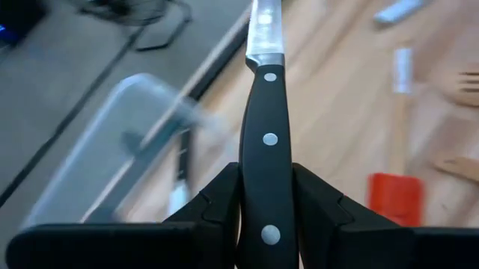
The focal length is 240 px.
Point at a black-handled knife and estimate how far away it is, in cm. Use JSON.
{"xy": [266, 112], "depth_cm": 10.5}
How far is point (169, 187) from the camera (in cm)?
41.8
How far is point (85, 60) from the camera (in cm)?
179.7
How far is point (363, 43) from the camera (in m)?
0.387
